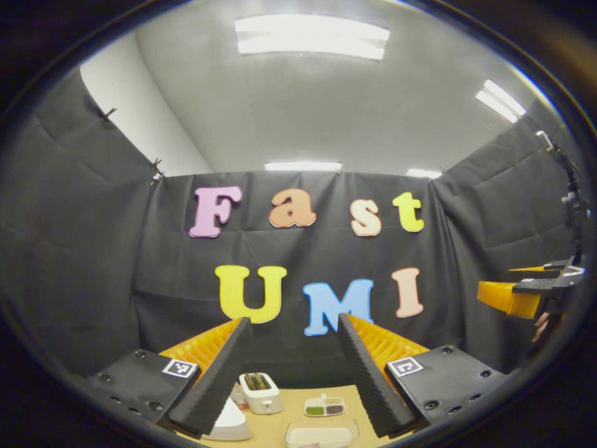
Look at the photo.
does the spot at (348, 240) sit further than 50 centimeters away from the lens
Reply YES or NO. YES.
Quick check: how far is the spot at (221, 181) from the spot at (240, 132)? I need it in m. Looks like 1.912 meters.
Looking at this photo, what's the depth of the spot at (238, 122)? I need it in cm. 240.7 centimeters from the camera.
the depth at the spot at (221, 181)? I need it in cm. Roughly 121.4 centimeters.
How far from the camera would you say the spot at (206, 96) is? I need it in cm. About 185.6 centimeters from the camera.
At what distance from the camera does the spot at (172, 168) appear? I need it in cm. 217.0 centimeters.
